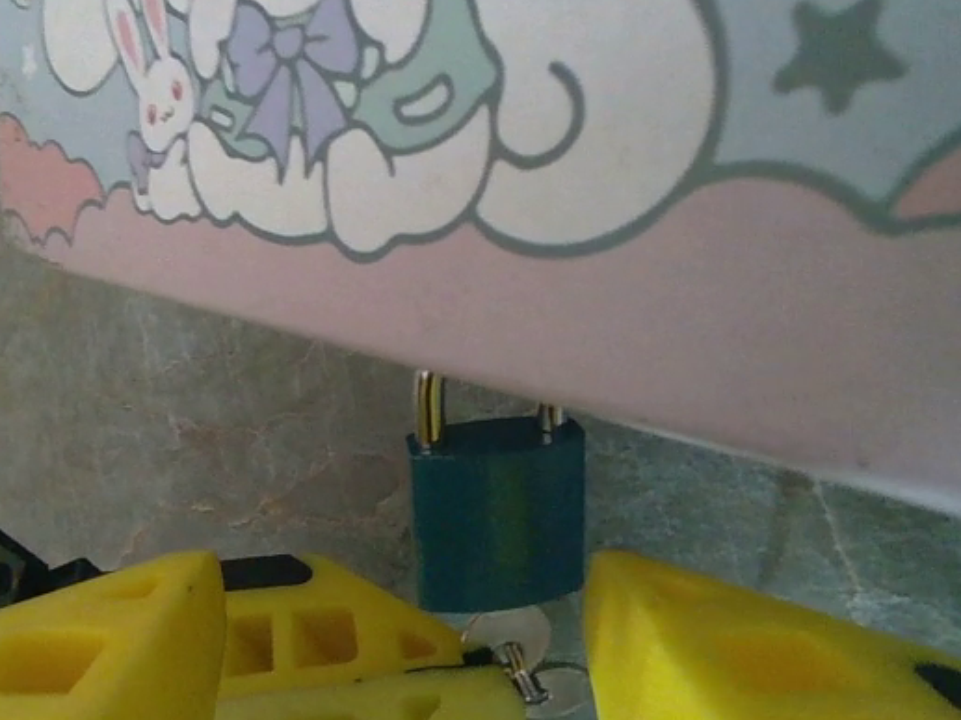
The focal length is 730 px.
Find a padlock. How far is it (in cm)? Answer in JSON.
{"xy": [493, 514], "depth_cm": 9.3}
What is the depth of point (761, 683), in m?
0.073
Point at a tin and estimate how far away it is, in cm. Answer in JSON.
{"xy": [582, 151], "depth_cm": 4.7}
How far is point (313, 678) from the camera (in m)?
0.107
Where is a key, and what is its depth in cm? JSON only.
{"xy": [525, 678], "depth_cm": 10.9}
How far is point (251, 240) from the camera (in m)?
0.074
